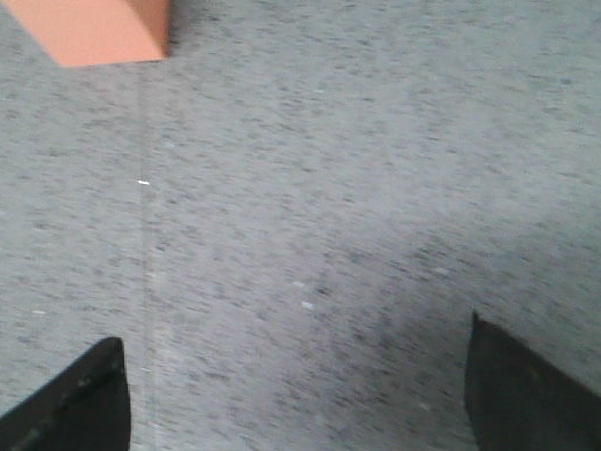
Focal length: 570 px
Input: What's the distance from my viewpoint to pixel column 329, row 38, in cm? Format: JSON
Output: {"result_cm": 30}
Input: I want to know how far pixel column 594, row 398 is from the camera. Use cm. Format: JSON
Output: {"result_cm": 9}
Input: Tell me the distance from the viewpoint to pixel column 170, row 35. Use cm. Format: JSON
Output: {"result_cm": 32}
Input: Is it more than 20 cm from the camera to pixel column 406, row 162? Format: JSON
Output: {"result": true}
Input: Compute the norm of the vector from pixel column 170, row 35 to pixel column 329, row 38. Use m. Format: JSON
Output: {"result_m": 0.09}
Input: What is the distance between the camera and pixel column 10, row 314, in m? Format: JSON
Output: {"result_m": 0.28}
